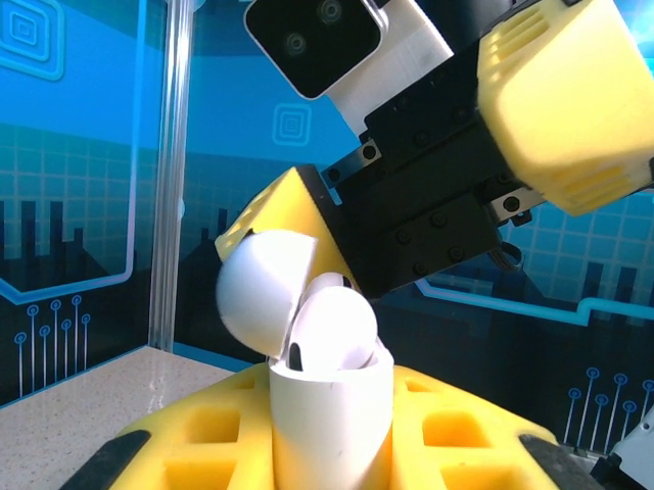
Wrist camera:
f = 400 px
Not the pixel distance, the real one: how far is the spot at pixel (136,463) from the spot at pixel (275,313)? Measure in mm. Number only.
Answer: 28
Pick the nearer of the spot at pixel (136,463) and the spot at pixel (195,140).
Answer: spot at pixel (136,463)
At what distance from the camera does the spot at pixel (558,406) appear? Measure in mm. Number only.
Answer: 624
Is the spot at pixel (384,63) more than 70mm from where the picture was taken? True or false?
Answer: True
